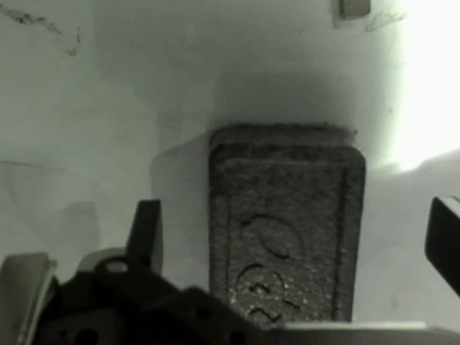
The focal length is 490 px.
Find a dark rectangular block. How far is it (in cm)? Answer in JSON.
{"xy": [285, 168], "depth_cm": 15.6}
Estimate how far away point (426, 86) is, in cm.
16.9
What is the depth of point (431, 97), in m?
0.169
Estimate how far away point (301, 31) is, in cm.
17.0
